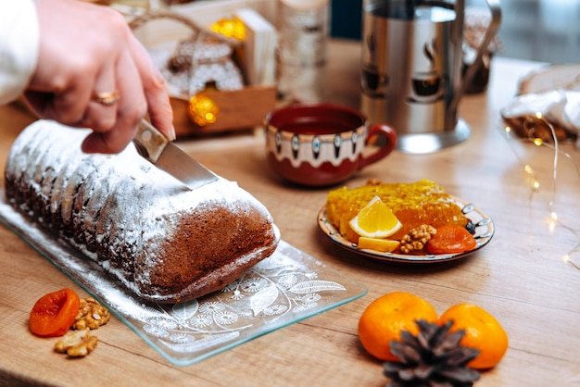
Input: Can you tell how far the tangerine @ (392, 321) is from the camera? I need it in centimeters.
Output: 84.7cm
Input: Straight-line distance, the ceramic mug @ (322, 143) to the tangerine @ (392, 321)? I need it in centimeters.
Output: 30.1cm
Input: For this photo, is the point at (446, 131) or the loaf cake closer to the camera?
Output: the loaf cake
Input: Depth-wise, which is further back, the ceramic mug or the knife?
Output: the ceramic mug
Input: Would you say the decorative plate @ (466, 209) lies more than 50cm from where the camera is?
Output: yes
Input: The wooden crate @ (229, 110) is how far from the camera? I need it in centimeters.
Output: 126.5cm
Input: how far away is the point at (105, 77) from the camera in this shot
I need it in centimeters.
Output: 81.6cm
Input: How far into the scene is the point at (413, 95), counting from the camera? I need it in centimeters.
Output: 123.4cm
